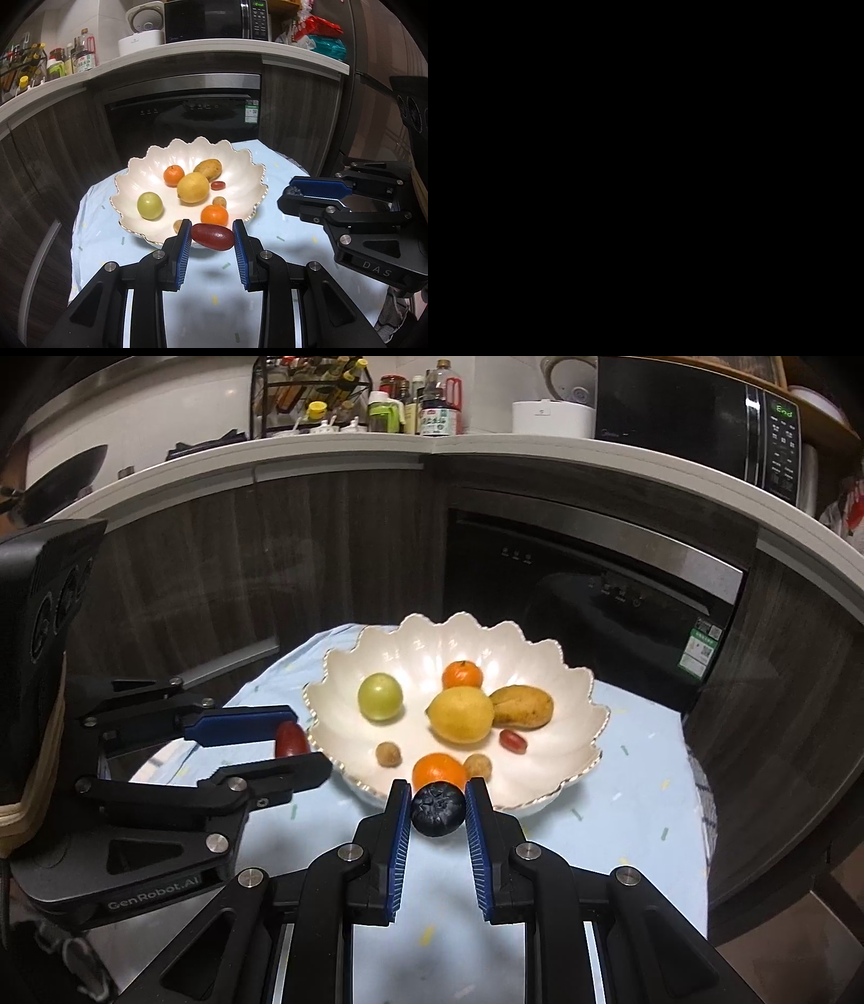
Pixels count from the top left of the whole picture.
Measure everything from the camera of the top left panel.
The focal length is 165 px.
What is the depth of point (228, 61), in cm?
40.8
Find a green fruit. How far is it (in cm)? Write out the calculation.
Position in the image: (149, 205)
Edges: (145, 192), (155, 220)
Apparent span = √((155 − 145)² + (220 − 192)²) = 30 px
True span ≈ 5.0 cm
Distance from the camera = focal length × true span / apparent span = 165 × 5.0 / 30 = 27.5 cm
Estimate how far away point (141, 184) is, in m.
0.327
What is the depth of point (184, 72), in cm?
43.8
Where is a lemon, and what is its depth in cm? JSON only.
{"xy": [193, 187], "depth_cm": 28.6}
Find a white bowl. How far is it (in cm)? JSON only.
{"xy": [187, 149], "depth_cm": 39.6}
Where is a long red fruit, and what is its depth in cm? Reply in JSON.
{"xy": [213, 237], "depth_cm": 10.8}
